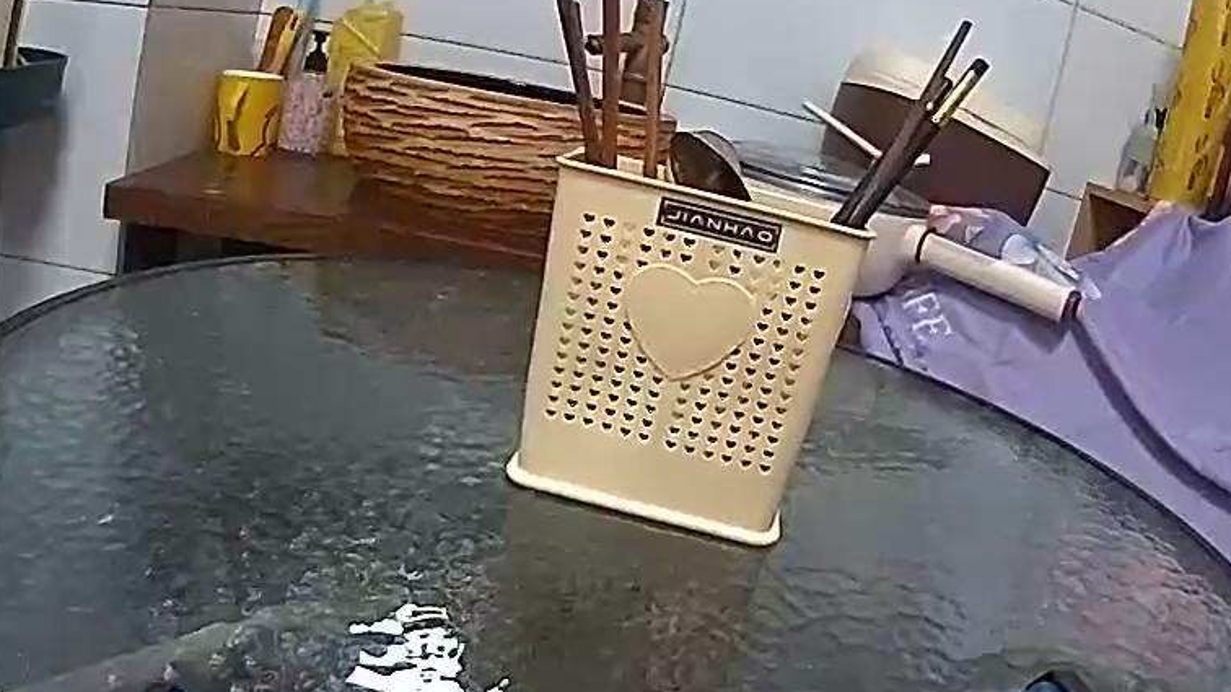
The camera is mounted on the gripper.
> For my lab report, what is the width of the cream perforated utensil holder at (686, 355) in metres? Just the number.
0.131
